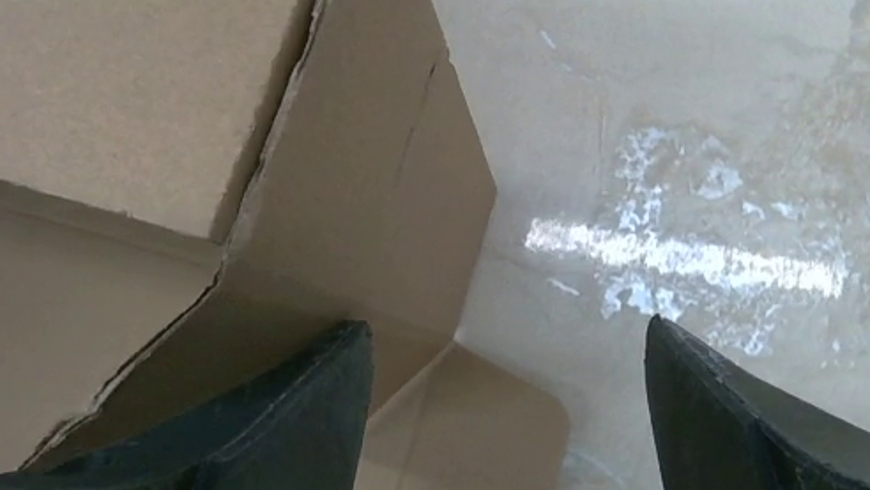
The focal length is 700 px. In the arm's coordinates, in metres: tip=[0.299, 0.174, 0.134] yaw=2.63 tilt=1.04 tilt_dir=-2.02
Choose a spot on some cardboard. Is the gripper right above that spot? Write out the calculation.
Cardboard: pixel (206, 151)
Going straight down, the gripper lands at: (543, 346)
Gap right in the image ≈ -0.032 m
Gap up in the image ≈ 0.022 m
Image right, in the arm's axes = (cos(yaw), sin(yaw)) = (cos(2.63), sin(2.63)) = (-0.872, 0.490)
Image up, in the arm's axes = (-sin(yaw), cos(yaw)) = (-0.490, -0.872)
Move = gap right × image right + gap up × image up = -0.032 × (-0.872, 0.490) + 0.022 × (-0.490, -0.872) = (0.017, -0.035) m
Goal = tip + move = (0.299, 0.174) + (0.017, -0.035) = (0.316, 0.139) m
Length of the move = √(0.017² + (-0.035)²) = 0.039 m
Lined up (within 0.02 m)? 0.039 ≥ 0.02, so no
